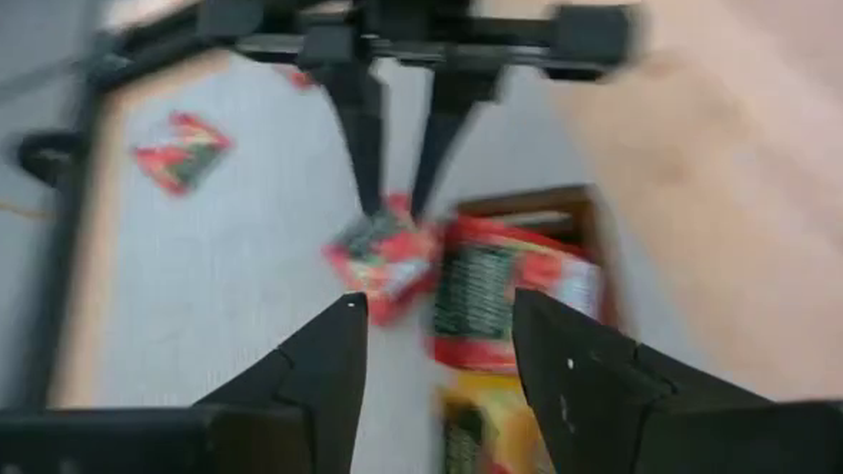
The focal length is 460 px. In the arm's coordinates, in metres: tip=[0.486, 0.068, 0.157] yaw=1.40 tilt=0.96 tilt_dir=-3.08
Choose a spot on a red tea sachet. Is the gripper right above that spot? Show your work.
Red tea sachet: pixel (382, 258)
Going straight down, the gripper lands at: (495, 394)
Gap right in the image ≈ -0.065 m
Gap up in the image ≈ 0.097 m
Image right, in the arm's axes = (cos(yaw), sin(yaw)) = (cos(1.40), sin(1.40)) = (0.170, 0.985)
Image up, in the arm's axes = (-sin(yaw), cos(yaw)) = (-0.985, 0.170)
Move = gap right * image right + gap up * image up = -0.065 * (0.170, 0.985) + 0.097 * (-0.985, 0.170) = (-0.107, -0.048) m
Target = tip + move = (0.486, 0.068) + (-0.107, -0.048) = (0.379, 0.020) m
Distance to move = sqrt((-0.107)^2 + (-0.048)^2) = 0.117 m
Lined up (within 0.02 m)? 0.117 >= 0.02, so no
